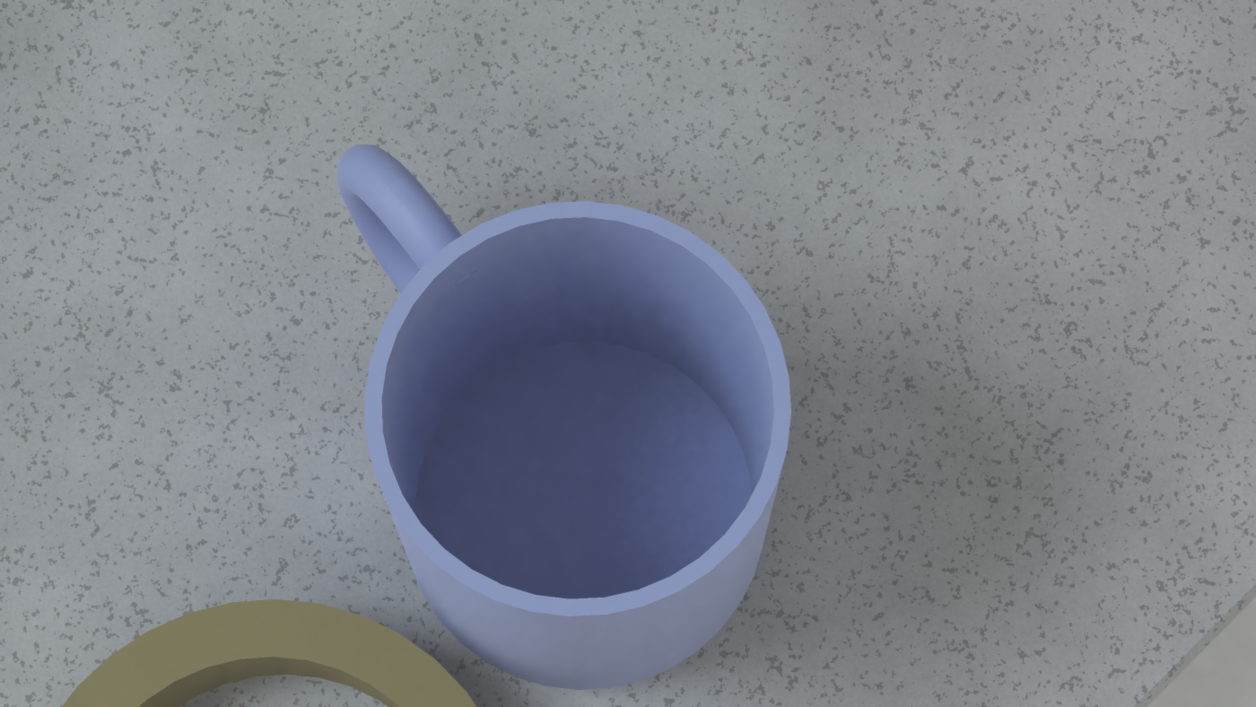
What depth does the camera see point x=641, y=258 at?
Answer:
Roughly 0.542 m from the viewpoint.
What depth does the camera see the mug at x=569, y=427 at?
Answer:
Roughly 0.604 m from the viewpoint.
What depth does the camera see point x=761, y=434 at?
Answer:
Roughly 0.556 m from the viewpoint.
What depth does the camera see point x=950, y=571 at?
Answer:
Roughly 0.600 m from the viewpoint.
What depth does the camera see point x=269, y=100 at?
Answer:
Roughly 0.625 m from the viewpoint.
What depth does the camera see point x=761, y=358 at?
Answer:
Roughly 0.526 m from the viewpoint.
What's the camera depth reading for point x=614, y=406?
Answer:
0.605 m or so.
